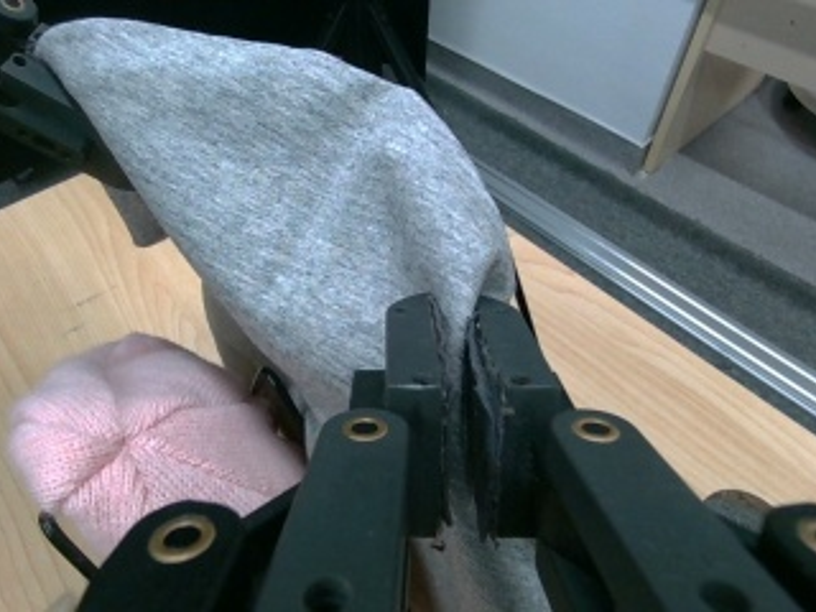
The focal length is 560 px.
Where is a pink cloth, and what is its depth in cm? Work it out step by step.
Pixel: (146, 434)
Endpoints: (44, 507), (238, 384)
Apparent span = sqrt((238 - 44)^2 + (507 - 384)^2) = 230 px
Actual span: about 5.7 cm
Distance from the camera = focal length * actual span / apparent span = 560 * 5.7 / 230 = 13.9 cm
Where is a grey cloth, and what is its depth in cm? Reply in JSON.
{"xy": [299, 169], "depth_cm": 11.4}
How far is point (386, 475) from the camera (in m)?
0.060
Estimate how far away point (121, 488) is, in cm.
11.9
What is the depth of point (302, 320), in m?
0.100
